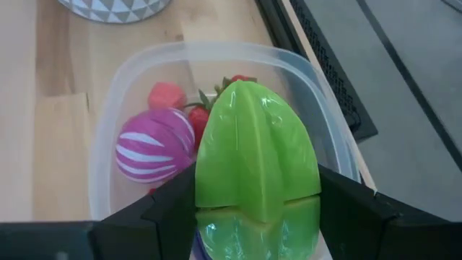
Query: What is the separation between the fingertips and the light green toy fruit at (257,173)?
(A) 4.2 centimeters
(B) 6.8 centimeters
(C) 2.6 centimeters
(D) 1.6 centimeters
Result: C
